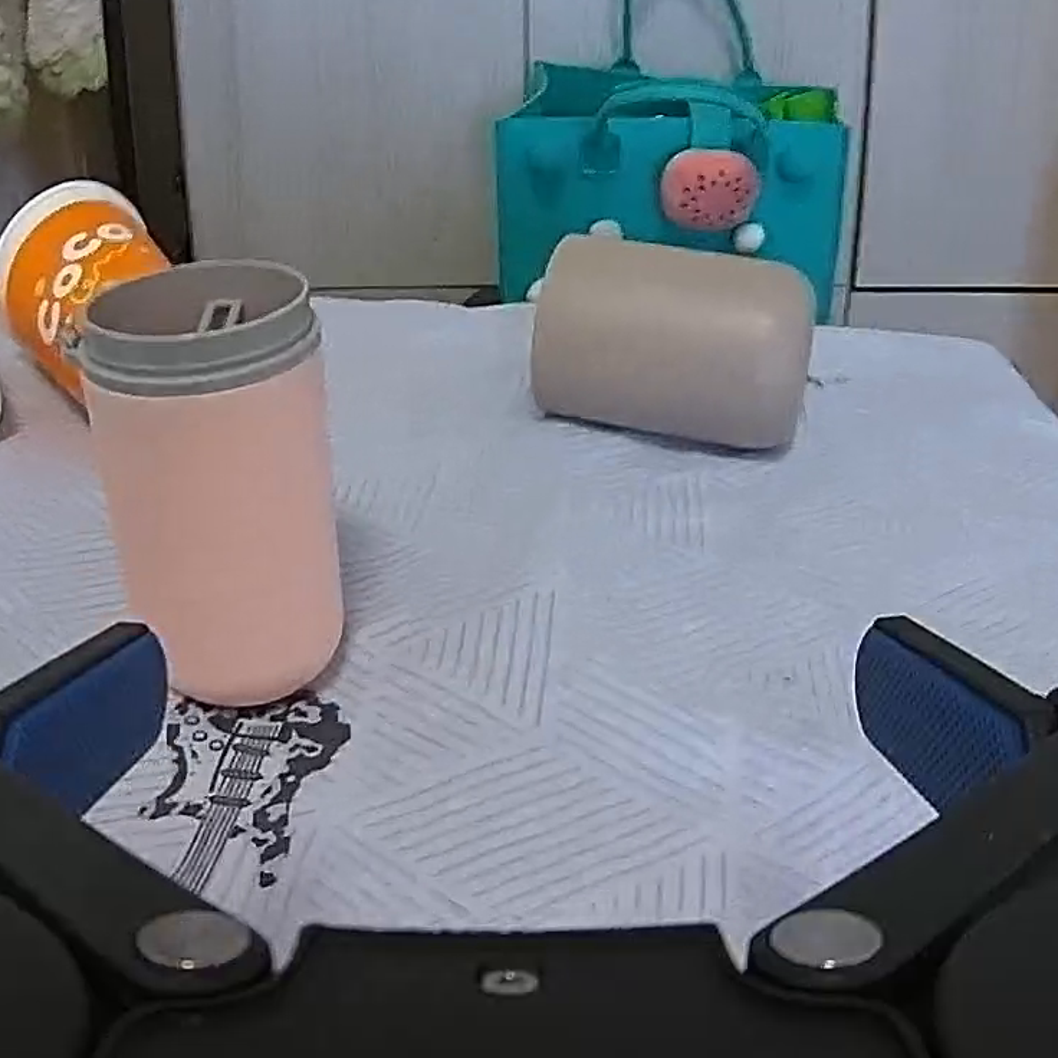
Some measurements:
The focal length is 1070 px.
Between the grey lid and the orange cup at (79, 240), which is nearer the lens? -> The grey lid.
Need to know how long the pink cup at (200, 362) is before moving on. -> Roughly 11.9 cm.
Set the gripper width for the pink cup at (200, 362): how wide is it? -> Roughly 5.9 cm.
